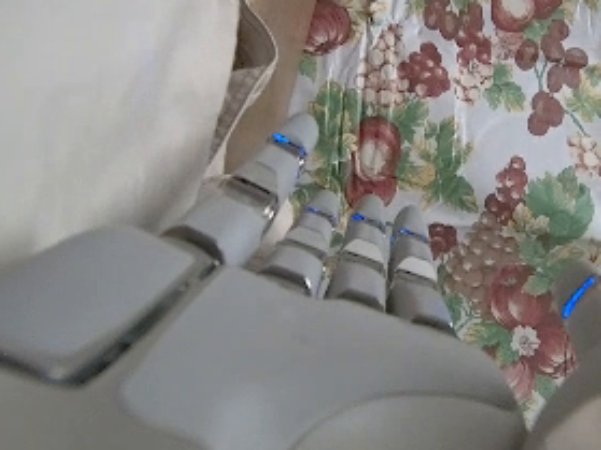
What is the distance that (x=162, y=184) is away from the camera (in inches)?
6.88

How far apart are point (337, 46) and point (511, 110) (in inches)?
7.98

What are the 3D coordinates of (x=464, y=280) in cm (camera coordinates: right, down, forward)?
(18.0, 5.8, 50.6)

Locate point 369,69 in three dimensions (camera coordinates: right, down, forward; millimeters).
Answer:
(74, -154, 500)

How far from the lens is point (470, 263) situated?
50.0cm

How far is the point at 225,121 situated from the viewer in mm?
233

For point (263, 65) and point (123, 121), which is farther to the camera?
point (263, 65)

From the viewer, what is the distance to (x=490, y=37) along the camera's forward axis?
1.618 feet

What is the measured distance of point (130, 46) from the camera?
135 millimetres

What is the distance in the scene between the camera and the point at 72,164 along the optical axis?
0.389ft

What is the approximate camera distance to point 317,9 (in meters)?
0.511

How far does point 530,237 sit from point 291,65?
29.9 cm

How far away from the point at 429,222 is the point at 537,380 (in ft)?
0.648

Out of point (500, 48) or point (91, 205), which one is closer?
point (91, 205)

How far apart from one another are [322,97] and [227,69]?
323 mm

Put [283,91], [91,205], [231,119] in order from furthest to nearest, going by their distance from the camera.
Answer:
[283,91] → [231,119] → [91,205]

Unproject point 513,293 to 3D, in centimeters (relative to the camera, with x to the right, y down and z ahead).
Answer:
(23.4, 7.2, 49.5)

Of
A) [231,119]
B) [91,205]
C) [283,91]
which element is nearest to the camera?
[91,205]

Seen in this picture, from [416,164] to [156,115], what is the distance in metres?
0.364

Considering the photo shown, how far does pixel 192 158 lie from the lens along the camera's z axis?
19.2 centimetres

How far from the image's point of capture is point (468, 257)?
49.9cm

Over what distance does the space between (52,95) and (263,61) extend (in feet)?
0.541
